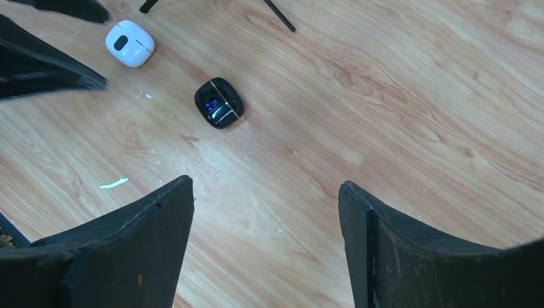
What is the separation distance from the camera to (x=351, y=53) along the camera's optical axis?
349mm

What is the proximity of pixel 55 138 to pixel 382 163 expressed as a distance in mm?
376

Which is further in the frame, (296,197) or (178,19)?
(178,19)

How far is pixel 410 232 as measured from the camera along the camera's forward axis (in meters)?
0.082

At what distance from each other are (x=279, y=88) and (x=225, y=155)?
95 millimetres

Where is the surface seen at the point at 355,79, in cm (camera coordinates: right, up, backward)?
(9.1, 8.2, -34.5)

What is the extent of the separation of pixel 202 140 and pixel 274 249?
14.0cm

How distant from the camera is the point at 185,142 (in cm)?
35.9

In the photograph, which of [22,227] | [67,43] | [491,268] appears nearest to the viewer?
[491,268]

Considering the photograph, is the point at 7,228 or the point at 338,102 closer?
the point at 338,102

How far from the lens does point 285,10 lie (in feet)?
1.199

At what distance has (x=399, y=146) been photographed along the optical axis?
0.330 m

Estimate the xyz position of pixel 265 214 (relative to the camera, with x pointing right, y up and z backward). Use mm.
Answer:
(-7, -64, -338)

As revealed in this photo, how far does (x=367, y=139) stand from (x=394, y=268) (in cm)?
27.0

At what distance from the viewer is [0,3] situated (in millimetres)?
415

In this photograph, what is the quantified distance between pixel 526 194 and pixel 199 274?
0.340 m

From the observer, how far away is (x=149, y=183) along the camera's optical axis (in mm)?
358

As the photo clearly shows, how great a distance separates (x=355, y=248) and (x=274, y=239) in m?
0.226

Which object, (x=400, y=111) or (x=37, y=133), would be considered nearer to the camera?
(x=400, y=111)

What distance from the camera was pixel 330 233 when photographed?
32.7cm

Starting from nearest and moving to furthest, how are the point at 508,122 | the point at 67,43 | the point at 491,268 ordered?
1. the point at 491,268
2. the point at 508,122
3. the point at 67,43

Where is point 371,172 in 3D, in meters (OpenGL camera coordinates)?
(0.104, -0.020, -0.330)

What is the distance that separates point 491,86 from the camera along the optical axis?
12.83 inches
